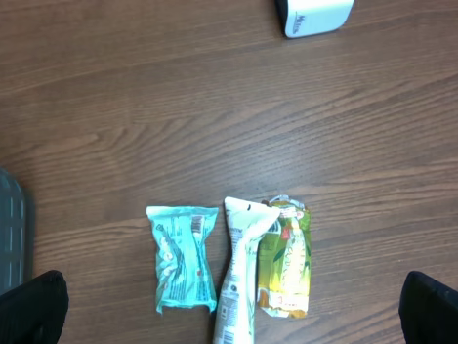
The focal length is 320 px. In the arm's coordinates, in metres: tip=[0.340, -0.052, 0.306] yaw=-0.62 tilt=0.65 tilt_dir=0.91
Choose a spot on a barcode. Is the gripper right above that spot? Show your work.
Barcode: at (228, 336)
Going straight down, the gripper lands at: (219, 250)
Error right in the image ~ 0.011 m
Error up in the image ~ -0.089 m
Image right, in the arm's axes = (cos(yaw), sin(yaw)) = (cos(-0.62), sin(-0.62)) = (0.814, -0.581)
Image up, in the arm's axes = (-sin(yaw), cos(yaw)) = (0.581, 0.814)
Move = error right * image right + error up * image up = 0.011 * (0.814, -0.581) + (-0.089) * (0.581, 0.814) = (-0.043, -0.079) m
Goal = tip + move = (0.340, -0.052) + (-0.043, -0.079) = (0.297, -0.131) m
Length of the move = sqrt((-0.043)**2 + (-0.079)**2) = 0.090 m
Lined up (within 0.02 m)? 0.090 >= 0.02, so no
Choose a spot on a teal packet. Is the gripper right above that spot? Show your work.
Teal packet: at (182, 224)
Going straight down, the gripper lands at: (219, 250)
Error right in the image ~ -0.045 m
Error up in the image ~ 0.032 m
Image right, in the arm's axes = (cos(yaw), sin(yaw)) = (cos(-0.62), sin(-0.62)) = (0.814, -0.581)
Image up, in the arm's axes = (-sin(yaw), cos(yaw)) = (0.581, 0.814)
Move = error right * image right + error up * image up = -0.045 * (0.814, -0.581) + 0.032 * (0.581, 0.814) = (-0.018, 0.052) m
Goal = tip + move = (0.340, -0.052) + (-0.018, 0.052) = (0.322, 0.000) m
Length of the move = sqrt((-0.018)**2 + 0.052**2) = 0.055 m
Lined up (within 0.02 m)? 0.055 >= 0.02, so no
